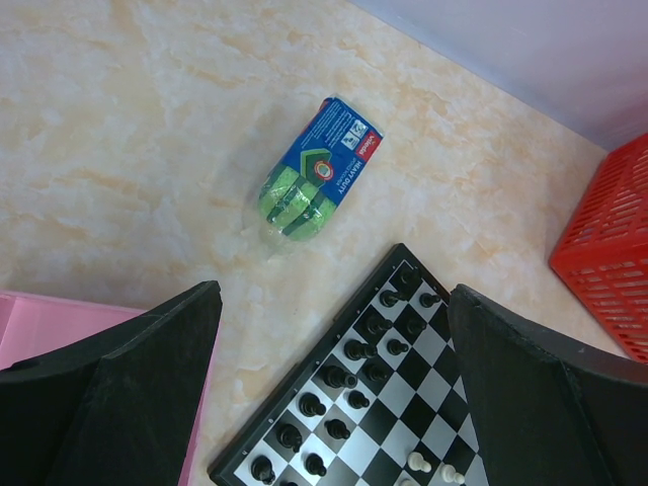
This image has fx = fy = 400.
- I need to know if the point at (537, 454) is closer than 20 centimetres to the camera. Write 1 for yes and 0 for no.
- 1
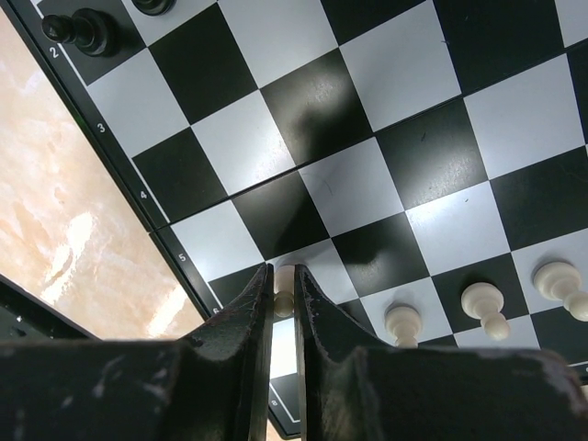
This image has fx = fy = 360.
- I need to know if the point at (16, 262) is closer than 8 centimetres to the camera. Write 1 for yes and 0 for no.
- 0
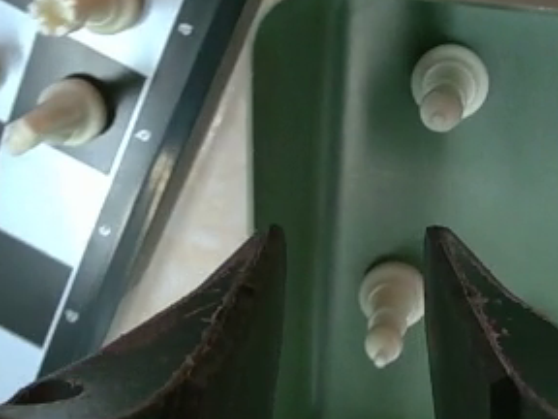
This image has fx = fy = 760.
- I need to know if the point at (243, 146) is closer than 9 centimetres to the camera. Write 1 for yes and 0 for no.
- 0
